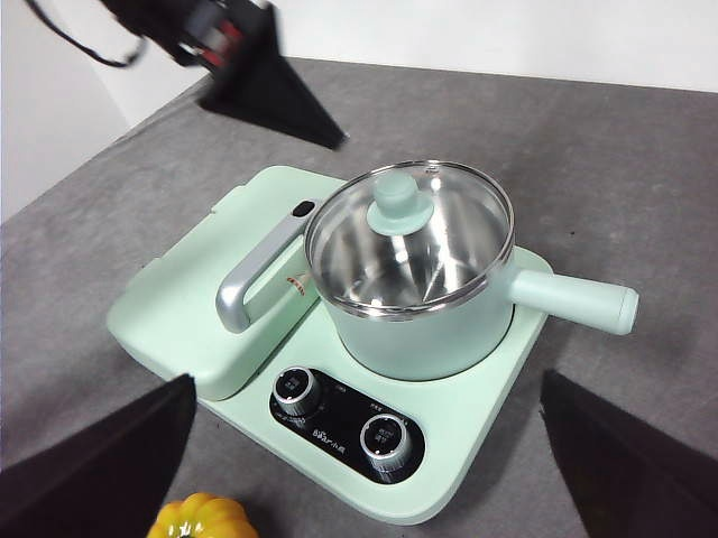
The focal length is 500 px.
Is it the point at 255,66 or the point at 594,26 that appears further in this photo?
the point at 594,26

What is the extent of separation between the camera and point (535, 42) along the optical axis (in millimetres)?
727

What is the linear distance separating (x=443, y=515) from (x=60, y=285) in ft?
1.859

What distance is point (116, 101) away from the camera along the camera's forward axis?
5.072ft

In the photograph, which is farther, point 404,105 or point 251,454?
point 404,105

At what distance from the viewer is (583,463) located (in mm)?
101

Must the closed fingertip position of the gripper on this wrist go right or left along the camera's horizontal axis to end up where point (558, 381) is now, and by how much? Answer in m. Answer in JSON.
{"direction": "right", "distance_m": 0.041}

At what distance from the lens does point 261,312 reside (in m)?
0.429

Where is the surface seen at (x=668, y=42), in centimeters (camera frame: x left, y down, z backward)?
(-37.4, -28.2, -63.2)

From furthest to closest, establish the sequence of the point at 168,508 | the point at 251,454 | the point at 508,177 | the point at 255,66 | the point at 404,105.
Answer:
the point at 404,105, the point at 508,177, the point at 251,454, the point at 168,508, the point at 255,66

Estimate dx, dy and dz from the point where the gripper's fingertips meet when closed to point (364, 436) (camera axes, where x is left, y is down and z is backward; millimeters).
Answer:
(4, 89, -232)

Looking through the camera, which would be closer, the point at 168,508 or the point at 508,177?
the point at 168,508

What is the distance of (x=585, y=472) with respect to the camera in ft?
0.332

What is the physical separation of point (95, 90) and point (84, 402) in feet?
4.198

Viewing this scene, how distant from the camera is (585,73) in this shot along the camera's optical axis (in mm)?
718

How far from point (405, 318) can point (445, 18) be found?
24.30 inches

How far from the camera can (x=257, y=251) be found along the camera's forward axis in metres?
0.432

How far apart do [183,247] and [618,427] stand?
19.31 inches

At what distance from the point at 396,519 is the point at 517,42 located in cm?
67.2

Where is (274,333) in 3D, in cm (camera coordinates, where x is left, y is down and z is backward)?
(8.1, 5.7, -43.6)

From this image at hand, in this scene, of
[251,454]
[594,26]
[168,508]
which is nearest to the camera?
[168,508]

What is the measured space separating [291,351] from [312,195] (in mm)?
169

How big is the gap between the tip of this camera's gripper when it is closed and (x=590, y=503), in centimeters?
5.2

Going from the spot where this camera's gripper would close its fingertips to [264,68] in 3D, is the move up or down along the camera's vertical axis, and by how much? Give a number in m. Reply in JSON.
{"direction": "up", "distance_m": 0.147}

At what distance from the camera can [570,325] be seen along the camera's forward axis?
460 mm

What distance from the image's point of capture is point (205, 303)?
45.4 centimetres

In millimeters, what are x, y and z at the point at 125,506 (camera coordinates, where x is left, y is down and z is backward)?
(45, 44, -94)
